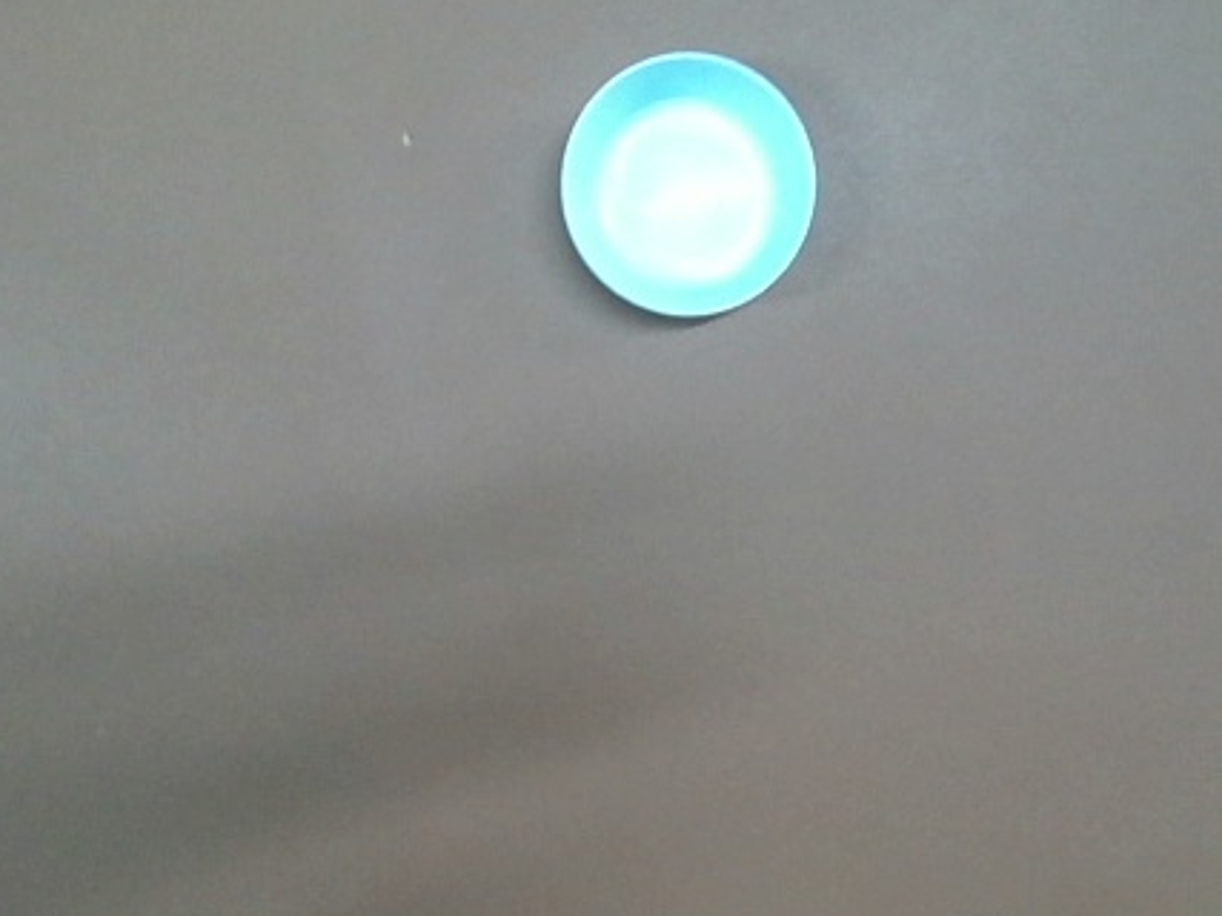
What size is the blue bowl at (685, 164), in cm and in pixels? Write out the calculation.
Real span: about 12.3 cm
Opposite edges: (688, 52), (688, 316)
Span in the image = 316 - 52 = 264 px
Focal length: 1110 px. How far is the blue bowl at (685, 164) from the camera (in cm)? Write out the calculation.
Depth = focal length * real span / span in the image = 1110 * 12.3 / 264 = 51.7 cm
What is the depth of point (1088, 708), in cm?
62.4
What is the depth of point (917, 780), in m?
0.63
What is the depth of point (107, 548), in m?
0.58
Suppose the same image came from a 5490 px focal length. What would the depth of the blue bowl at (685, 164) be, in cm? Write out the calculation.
Depth = focal length * real span / span in the image = 5490 * 12.3 / 264 = 255.8 cm
